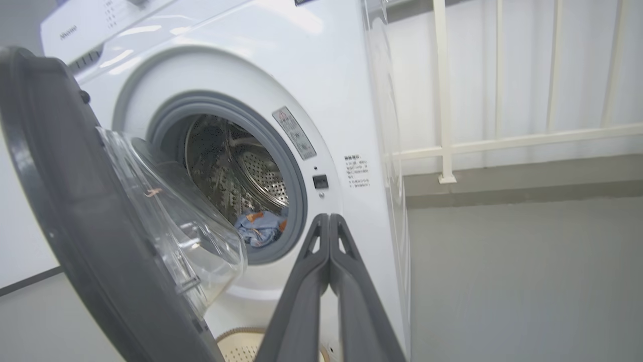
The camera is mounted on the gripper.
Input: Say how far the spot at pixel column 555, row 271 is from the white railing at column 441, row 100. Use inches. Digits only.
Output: 26.2
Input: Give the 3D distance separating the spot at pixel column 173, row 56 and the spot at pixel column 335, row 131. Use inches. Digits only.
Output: 10.7
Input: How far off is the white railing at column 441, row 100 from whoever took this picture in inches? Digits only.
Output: 37.8
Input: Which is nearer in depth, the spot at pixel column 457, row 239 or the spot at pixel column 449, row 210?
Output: spot at pixel column 457, row 239
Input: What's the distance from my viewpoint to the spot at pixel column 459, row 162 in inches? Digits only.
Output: 44.0
